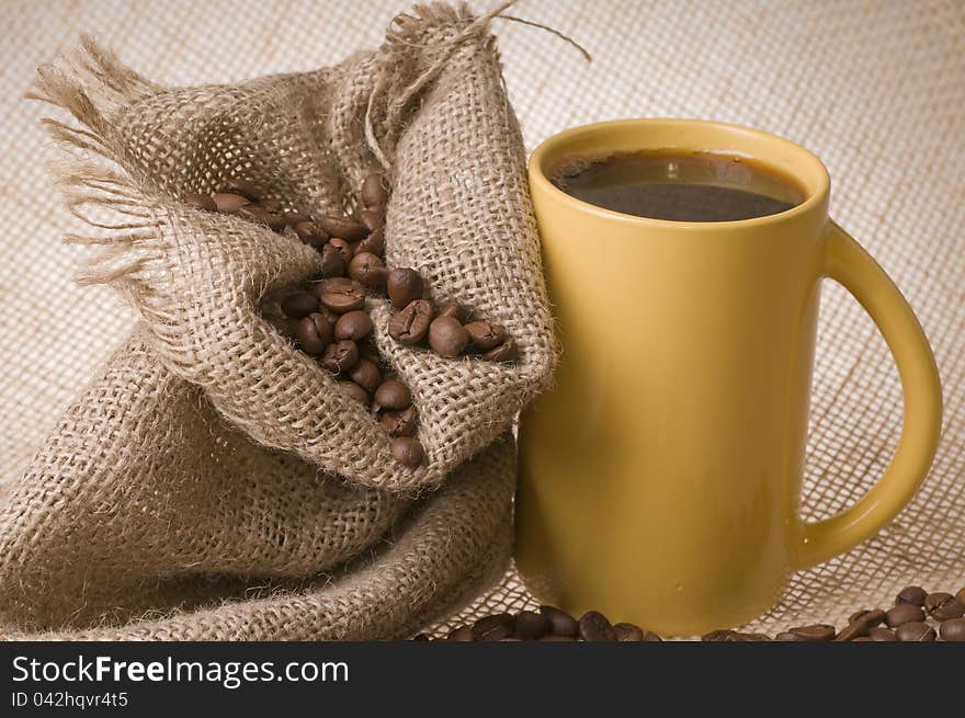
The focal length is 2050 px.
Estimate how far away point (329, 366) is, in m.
0.539
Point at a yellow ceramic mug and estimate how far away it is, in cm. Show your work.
Pixel: (695, 396)
Edge pixels: (669, 633), (722, 124)
Span in pixels = sqrt((722 - 669)^2 + (633 - 124)^2) = 512 px
Actual span ≈ 14.0 cm
Depth = focal length * actual span / span in pixels = 2050 * 14.0 / 512 = 56.1 cm
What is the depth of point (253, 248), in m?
0.536
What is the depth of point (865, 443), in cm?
68.9
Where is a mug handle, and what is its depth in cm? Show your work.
Pixel: (914, 391)
Edge pixels: (874, 533), (877, 263)
Span in pixels = sqrt((877 - 874)^2 + (533 - 263)^2) = 270 px
Actual span ≈ 7.5 cm
Depth = focal length * actual span / span in pixels = 2050 * 7.5 / 270 = 56.9 cm
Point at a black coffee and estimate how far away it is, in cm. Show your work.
Pixel: (681, 185)
Edge pixels: (554, 179), (804, 194)
Span in pixels = sqrt((804 - 554)^2 + (194 - 179)^2) = 250 px
Actual span ≈ 6.9 cm
Depth = focal length * actual span / span in pixels = 2050 * 6.9 / 250 = 56.6 cm
